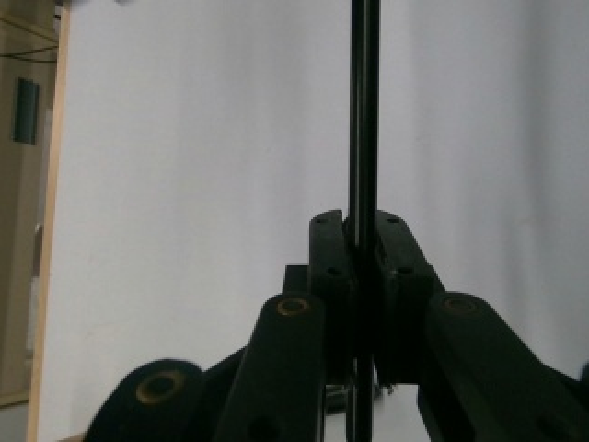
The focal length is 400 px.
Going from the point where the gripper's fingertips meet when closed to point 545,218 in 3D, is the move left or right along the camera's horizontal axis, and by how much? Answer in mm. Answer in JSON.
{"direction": "right", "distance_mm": 68}

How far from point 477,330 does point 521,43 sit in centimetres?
12.1

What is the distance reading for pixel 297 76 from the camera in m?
0.21

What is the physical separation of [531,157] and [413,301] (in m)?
0.09

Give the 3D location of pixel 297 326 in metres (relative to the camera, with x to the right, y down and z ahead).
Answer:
(0.001, 0.017, 0.065)

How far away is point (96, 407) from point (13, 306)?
117.6 centimetres

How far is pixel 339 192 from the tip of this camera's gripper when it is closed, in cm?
7.5

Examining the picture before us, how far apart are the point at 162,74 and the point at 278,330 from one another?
285 millimetres

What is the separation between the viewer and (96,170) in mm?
362

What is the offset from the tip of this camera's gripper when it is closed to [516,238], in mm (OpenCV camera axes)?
(61, -1, 20)

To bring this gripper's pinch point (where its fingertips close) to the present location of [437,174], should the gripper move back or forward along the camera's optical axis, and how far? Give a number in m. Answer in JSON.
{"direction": "forward", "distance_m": 0.041}

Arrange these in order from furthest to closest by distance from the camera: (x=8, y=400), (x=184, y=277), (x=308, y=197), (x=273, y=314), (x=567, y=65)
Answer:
(x=8, y=400), (x=184, y=277), (x=308, y=197), (x=567, y=65), (x=273, y=314)

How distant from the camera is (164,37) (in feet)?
1.00

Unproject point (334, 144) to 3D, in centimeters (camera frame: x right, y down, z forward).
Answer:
(1.9, -3.6, 19.0)

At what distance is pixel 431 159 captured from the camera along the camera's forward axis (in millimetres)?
156

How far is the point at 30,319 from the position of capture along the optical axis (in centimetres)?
129.3

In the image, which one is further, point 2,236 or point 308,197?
point 2,236

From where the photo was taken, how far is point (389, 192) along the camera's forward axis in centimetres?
16.8

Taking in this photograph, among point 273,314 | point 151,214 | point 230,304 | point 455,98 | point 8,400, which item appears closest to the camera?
point 273,314

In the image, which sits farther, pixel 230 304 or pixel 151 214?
pixel 151 214

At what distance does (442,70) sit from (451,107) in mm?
16

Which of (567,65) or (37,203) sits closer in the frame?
(567,65)

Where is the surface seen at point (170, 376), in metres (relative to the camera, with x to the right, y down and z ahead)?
(-0.018, 0.022, 0.058)

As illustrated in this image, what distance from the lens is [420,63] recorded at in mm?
163

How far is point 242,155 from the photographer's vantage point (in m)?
0.23

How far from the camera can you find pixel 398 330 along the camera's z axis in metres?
0.07

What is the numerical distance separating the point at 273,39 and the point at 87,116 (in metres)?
0.25
